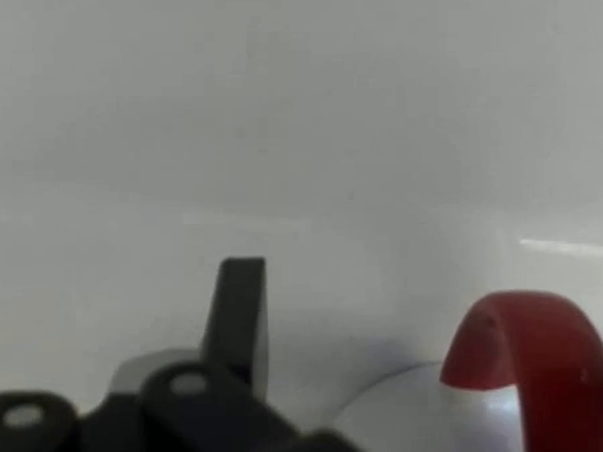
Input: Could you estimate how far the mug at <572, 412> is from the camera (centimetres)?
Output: Approximately 14.6 centimetres.
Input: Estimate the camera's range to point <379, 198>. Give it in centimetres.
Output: Approximately 22.6 centimetres.
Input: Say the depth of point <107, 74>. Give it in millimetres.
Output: Approximately 214 millimetres.
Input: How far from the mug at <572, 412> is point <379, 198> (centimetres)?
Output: Approximately 9.0 centimetres.
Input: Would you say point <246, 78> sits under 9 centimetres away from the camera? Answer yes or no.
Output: No.
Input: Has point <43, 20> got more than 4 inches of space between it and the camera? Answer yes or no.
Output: Yes.
